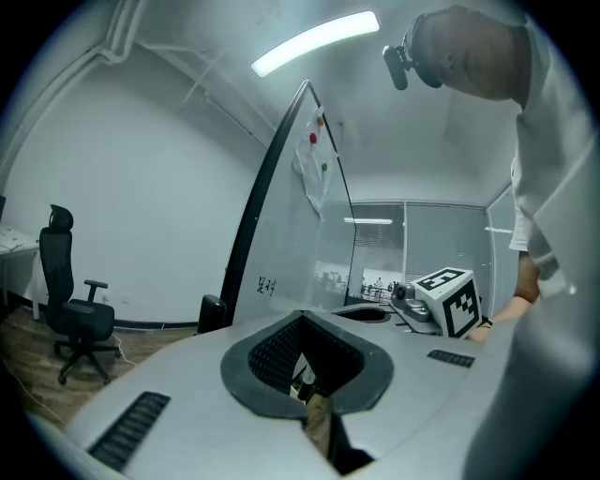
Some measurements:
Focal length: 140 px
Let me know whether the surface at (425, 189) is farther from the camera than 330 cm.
no
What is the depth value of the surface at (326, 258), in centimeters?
about 52.0 cm
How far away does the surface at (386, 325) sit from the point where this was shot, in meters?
about 0.125 m
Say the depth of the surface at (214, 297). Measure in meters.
about 0.151 m
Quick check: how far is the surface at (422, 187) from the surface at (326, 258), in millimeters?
about 2156 mm
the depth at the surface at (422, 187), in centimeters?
about 159.4 cm
